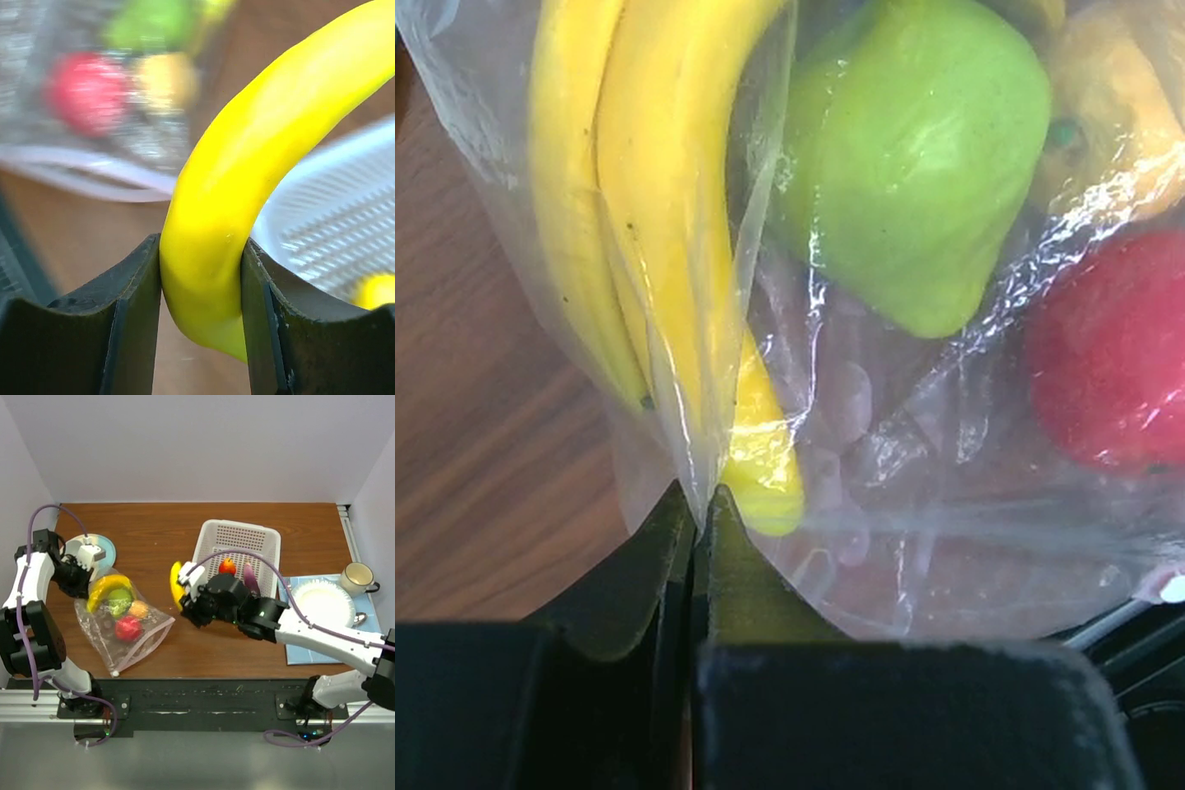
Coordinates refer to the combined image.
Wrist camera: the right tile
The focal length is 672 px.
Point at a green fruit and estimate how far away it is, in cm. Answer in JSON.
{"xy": [921, 136], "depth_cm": 15.9}
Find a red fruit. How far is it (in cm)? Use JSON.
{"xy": [1160, 371], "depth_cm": 19.7}
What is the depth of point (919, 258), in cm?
17.8
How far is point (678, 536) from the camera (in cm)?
11.2
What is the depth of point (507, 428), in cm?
23.7
